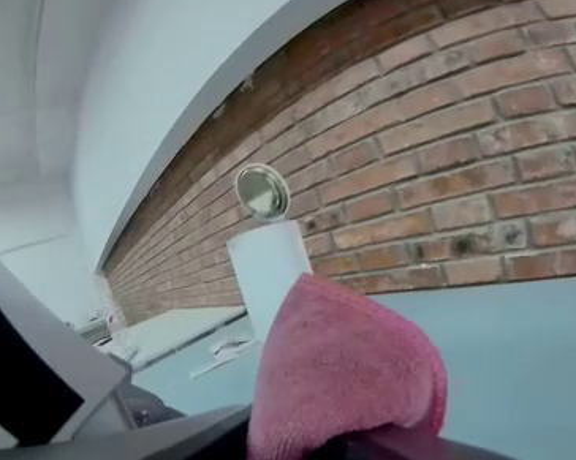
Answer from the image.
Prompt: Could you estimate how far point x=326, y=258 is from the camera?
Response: 60.1 centimetres.

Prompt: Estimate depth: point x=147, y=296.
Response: 162.8 centimetres.

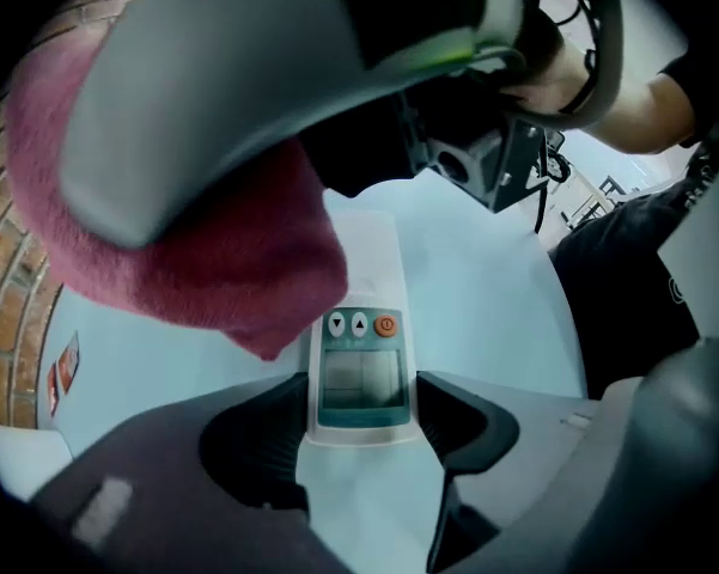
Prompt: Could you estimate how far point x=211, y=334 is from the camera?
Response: 10.6 centimetres.

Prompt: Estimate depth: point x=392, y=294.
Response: 8.6 centimetres.

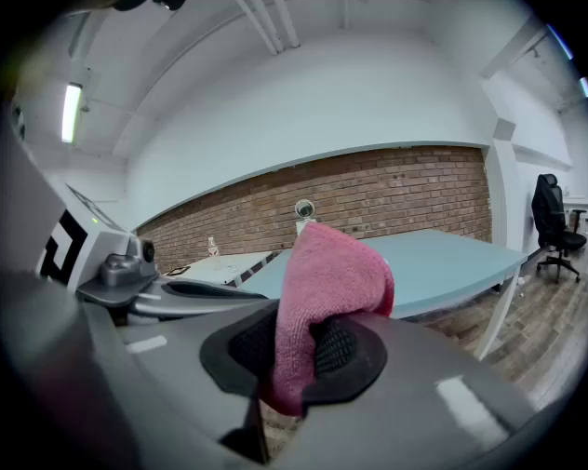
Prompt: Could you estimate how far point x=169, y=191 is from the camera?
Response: 131.7 centimetres.

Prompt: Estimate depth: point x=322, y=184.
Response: 102.1 centimetres.

